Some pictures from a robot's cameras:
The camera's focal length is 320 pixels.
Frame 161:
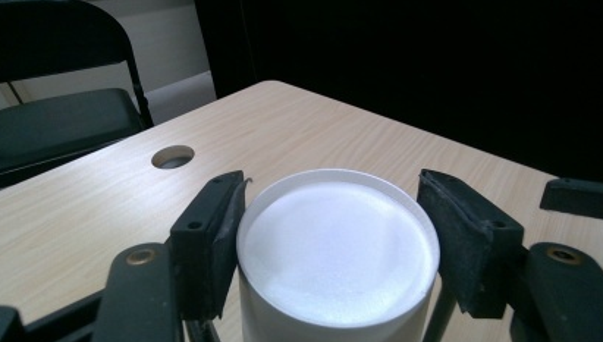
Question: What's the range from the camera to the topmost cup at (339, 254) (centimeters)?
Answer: 8.2

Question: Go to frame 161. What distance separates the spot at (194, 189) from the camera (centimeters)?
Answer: 33.5

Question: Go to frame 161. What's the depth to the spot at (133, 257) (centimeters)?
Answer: 6.7

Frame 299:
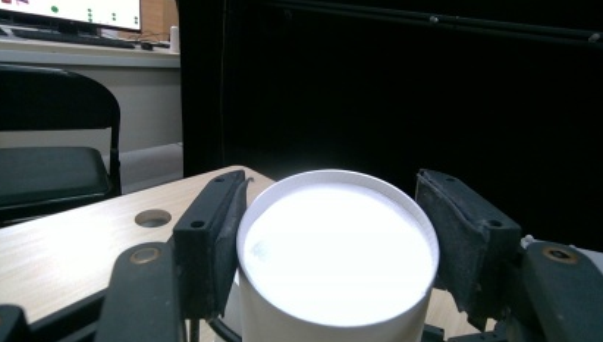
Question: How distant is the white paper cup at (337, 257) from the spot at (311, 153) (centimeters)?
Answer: 126.1

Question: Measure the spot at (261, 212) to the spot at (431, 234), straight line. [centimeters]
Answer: 4.7

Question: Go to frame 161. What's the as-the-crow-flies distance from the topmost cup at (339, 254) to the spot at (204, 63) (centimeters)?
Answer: 168.1

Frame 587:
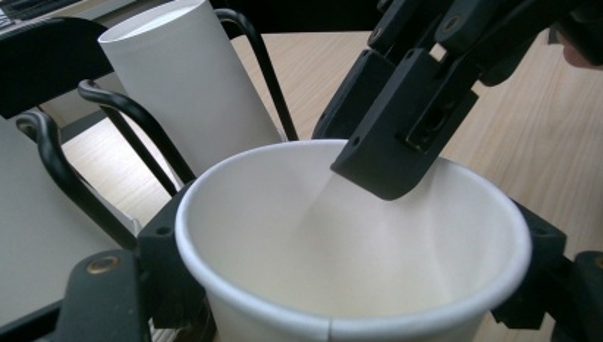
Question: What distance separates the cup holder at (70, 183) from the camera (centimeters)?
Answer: 11.1

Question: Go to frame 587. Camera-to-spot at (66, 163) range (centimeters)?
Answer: 11.2

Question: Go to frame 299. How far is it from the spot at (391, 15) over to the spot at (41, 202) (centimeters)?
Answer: 116.5

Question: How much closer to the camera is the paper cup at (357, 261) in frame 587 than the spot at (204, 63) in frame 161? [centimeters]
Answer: 148.9

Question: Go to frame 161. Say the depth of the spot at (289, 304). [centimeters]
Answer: 7.1

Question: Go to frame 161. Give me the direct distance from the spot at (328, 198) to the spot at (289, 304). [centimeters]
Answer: 3.5

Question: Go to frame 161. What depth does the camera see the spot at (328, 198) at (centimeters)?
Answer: 9.6

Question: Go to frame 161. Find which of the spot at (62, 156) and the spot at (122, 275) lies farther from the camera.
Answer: spot at (62, 156)

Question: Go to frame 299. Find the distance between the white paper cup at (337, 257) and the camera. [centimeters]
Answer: 8.2

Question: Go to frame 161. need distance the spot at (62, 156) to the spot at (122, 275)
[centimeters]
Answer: 95.7

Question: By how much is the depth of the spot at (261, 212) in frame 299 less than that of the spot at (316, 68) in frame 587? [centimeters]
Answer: 32.0

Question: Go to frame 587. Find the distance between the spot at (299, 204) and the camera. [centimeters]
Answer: 9.6

